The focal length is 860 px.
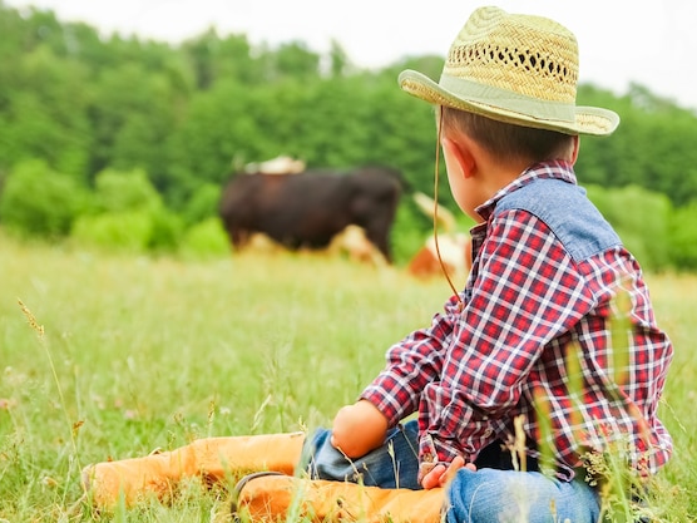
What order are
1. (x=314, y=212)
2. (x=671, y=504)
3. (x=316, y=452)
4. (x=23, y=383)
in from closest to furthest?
(x=671, y=504) < (x=316, y=452) < (x=23, y=383) < (x=314, y=212)

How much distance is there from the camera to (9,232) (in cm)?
1455

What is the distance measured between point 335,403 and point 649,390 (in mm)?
1291

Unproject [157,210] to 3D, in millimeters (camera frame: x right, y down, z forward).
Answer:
(-7801, -2098, 35106)

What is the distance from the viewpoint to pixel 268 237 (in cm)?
1516

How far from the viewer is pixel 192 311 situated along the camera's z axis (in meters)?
5.26

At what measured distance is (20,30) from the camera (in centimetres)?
4046

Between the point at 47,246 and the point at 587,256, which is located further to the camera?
the point at 47,246

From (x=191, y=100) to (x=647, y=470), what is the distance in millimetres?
40004

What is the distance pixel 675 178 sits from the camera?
136 ft

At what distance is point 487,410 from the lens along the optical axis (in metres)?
1.69

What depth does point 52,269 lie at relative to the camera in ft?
24.0

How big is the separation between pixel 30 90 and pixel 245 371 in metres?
34.4

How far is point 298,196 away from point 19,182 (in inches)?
707

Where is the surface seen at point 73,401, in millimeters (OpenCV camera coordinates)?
(-983, 501, 3076)

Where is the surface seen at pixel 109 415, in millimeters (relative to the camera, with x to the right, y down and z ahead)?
(-793, 512, 2860)

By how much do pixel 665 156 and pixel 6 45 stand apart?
29.8 m

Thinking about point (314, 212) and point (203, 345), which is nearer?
point (203, 345)

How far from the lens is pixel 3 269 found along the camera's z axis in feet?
23.8

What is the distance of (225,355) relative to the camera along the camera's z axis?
3.69m

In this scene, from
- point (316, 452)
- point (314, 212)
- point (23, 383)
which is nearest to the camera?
point (316, 452)

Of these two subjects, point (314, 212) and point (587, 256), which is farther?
point (314, 212)

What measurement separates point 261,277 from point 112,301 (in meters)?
2.26
